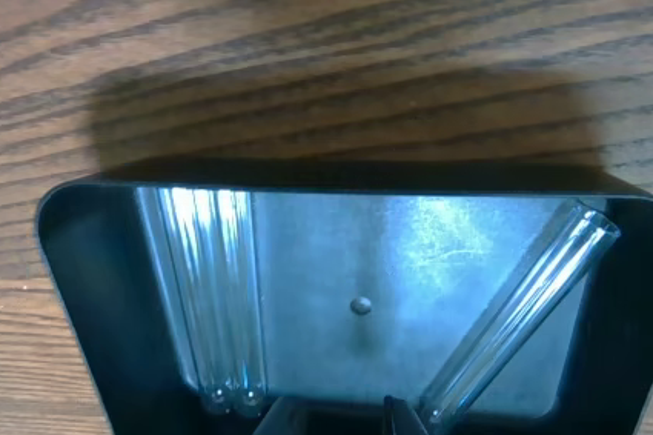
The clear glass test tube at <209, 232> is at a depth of 18.8 cm.
